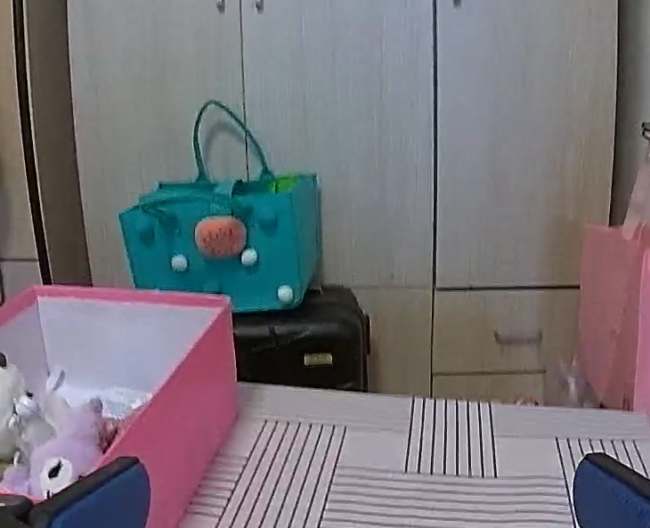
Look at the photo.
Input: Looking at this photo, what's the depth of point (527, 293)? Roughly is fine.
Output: 129 cm
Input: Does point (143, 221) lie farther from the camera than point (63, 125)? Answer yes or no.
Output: no
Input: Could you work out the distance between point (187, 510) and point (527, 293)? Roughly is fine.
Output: 98 cm
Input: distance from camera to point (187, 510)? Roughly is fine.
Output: 46 cm
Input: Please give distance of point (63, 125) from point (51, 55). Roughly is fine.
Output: 16 cm
